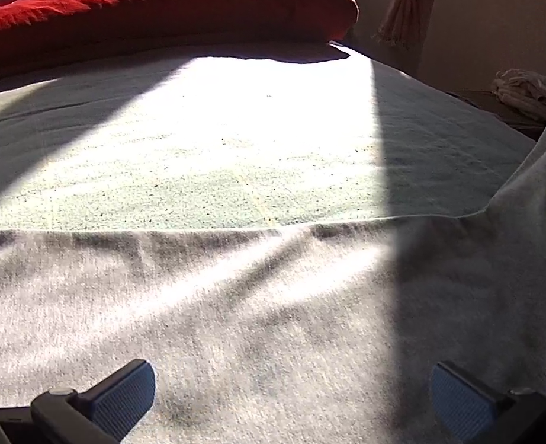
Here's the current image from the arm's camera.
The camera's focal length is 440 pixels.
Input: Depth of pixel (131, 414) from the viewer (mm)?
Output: 115
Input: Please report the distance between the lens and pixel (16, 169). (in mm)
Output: 364
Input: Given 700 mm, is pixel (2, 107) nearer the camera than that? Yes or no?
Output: yes
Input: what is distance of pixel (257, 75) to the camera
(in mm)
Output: 675
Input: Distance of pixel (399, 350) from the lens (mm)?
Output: 229
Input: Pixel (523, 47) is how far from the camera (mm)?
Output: 1427
